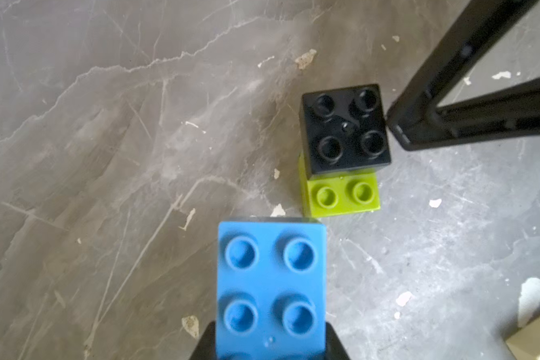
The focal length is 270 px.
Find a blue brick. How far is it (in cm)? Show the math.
Location: (271, 278)
Edge pixels: (216, 326), (325, 327)
Apparent span = sqrt((325 - 216)^2 + (327 - 326)^2) = 109 px
True span: about 3.1 cm
Depth = focal length * true span / apparent span = 270 * 3.1 / 109 = 7.7 cm
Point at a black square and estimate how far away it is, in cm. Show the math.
Location: (341, 115)
Edge pixels: (336, 89), (349, 170)
Apparent span = sqrt((349 - 336)^2 + (170 - 89)^2) = 82 px
True span: about 3.3 cm
Depth = focal length * true span / apparent span = 270 * 3.3 / 82 = 10.9 cm
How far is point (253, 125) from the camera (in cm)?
17.0
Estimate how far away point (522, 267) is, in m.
0.149
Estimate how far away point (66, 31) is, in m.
0.187
